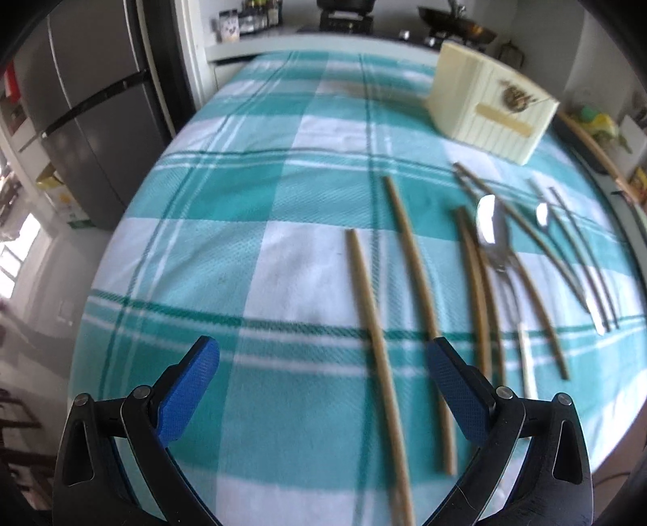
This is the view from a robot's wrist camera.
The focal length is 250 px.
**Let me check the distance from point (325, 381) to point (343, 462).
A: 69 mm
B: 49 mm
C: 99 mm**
B

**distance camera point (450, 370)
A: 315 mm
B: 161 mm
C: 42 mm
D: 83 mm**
D

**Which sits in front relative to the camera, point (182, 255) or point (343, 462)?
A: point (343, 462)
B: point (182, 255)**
A

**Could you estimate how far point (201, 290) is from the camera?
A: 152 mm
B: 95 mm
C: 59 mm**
A

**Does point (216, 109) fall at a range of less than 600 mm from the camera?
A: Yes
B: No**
A

